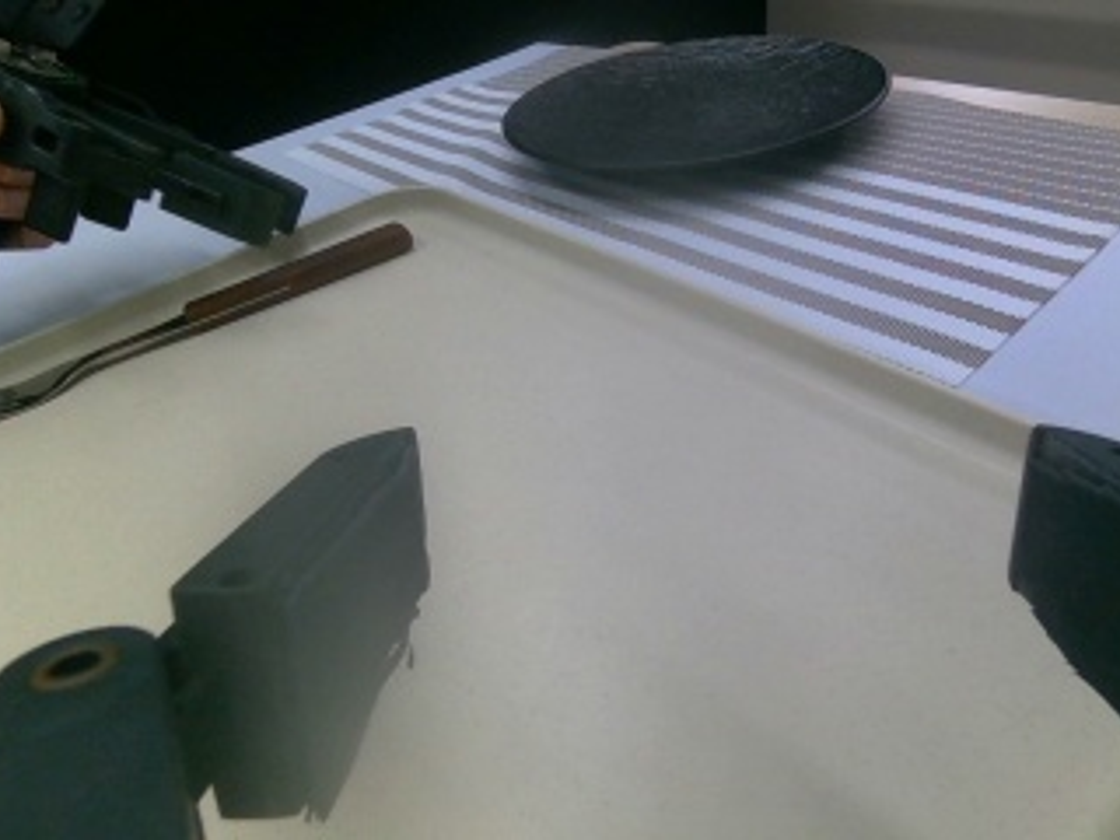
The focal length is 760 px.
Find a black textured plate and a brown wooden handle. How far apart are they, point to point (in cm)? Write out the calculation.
Black textured plate: pixel (694, 103), depth ≈ 43.7 cm
Brown wooden handle: pixel (386, 243), depth ≈ 33.7 cm
Offset across the image ≈ 17.6 cm
Depth offset = 43.7 - 33.7 = 10.0 cm
Straight-line distance = √(offset across the image² + depth offset²) = √(17.6² + 10.0²) = 20.2 cm
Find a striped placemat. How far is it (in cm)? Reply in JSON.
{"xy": [901, 236], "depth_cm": 30.3}
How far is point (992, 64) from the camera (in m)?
1.355
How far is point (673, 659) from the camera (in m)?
0.167
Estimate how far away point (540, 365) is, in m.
0.260
